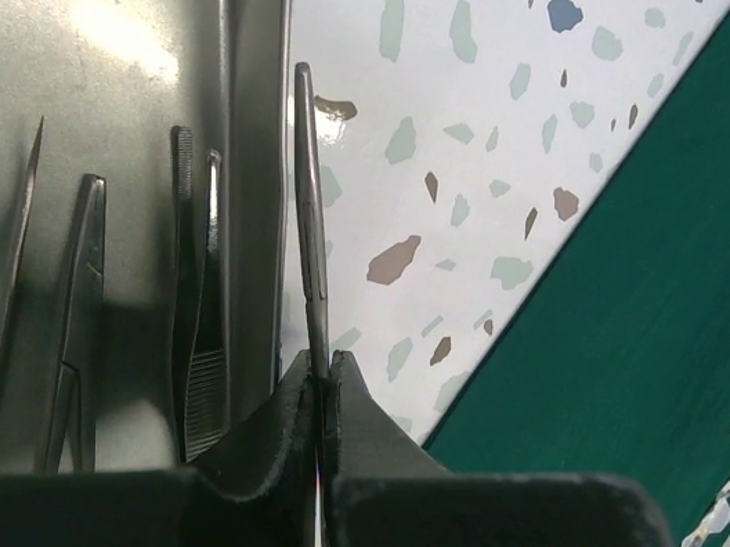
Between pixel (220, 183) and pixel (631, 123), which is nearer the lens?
pixel (220, 183)
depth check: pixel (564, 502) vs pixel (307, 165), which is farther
pixel (307, 165)
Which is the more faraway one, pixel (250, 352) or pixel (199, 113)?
pixel (250, 352)
